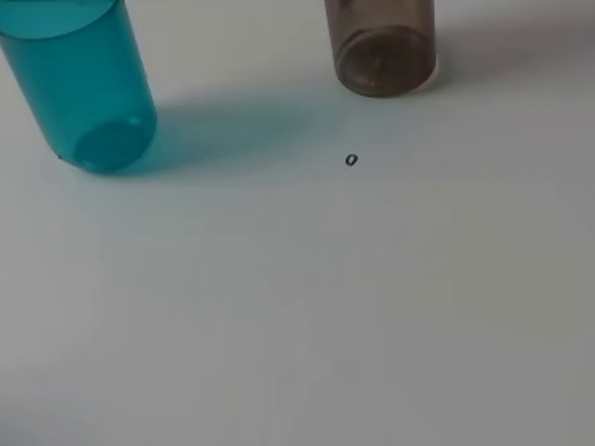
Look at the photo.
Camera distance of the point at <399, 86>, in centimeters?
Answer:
I'd say 57 cm.
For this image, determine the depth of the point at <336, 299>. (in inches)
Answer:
It's roughly 19 in from the lens.
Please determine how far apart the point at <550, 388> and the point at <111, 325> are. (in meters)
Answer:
Around 0.21 m.
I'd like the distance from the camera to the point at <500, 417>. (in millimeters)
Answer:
Roughly 425 mm.
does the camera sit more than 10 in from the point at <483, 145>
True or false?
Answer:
true
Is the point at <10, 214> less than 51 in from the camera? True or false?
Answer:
true
